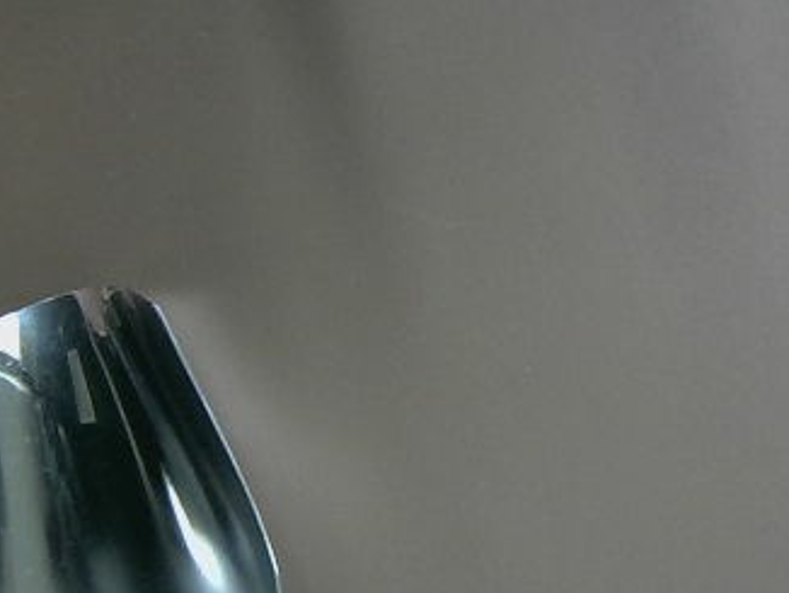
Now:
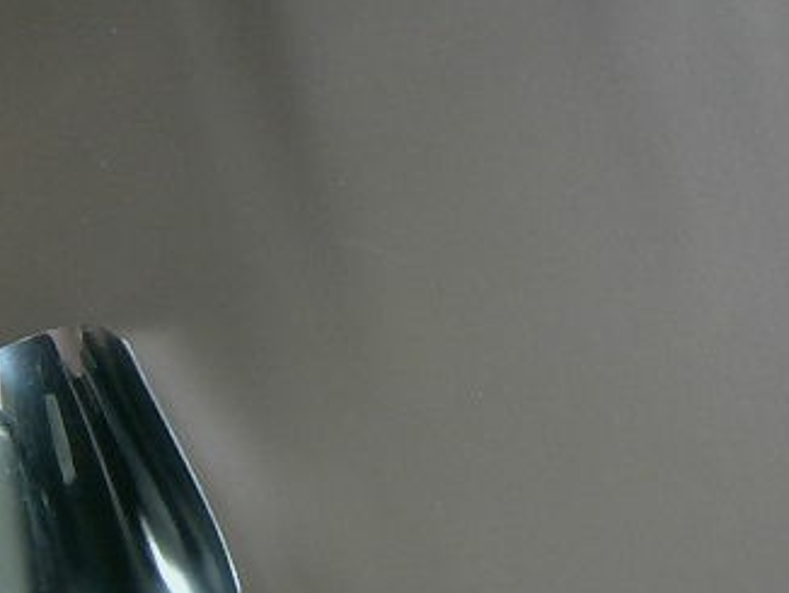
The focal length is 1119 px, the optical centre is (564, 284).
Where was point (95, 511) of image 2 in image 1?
[122, 485]
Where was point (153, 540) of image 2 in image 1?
[183, 516]
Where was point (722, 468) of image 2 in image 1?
[781, 453]
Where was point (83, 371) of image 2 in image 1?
[108, 331]
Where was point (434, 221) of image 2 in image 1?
[485, 185]
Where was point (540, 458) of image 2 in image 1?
[591, 438]
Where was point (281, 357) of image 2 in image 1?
[320, 325]
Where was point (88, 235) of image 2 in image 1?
[115, 191]
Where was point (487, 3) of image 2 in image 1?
out of view
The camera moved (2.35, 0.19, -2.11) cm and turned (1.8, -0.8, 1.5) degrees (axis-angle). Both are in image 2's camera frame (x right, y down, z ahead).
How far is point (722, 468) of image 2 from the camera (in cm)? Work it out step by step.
Same point in image 1: (781, 453)
Lens distortion: small
Corrected for the turn = (781, 453) rotated by (-1.8, 0.8, -1.5) degrees = (803, 484)
Disparity in x = 803 - 722 = 81 px
Pixels from centre = 803 - 564 = 239 px
Depth = (focal length * move right - pixels from centre * move ahead) / disparity = (1119 * 2.35 - 239 * (-2.11)) / 81 = (2629.65 - (-504.29)) / 81 = 3133.94 / 81 = 38.7 cm
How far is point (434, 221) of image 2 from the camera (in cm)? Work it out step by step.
Same point in image 1: (485, 185)
Lens distortion: small
Corrected for the turn = (485, 185) rotated by (-1.8, 0.8, -1.5) degrees = (499, 222)
Disparity in x = 499 - 434 = 65 px
Pixels from centre = 499 - 564 = -65 px
Depth = (focal length * move right - pixels from centre * move ahead) / disparity = (1119 * 2.35 - (-65) * (-2.11)) / 65 = (2629.65 - 137.15) / 65 = 2492.5 / 65 = 38.3 cm
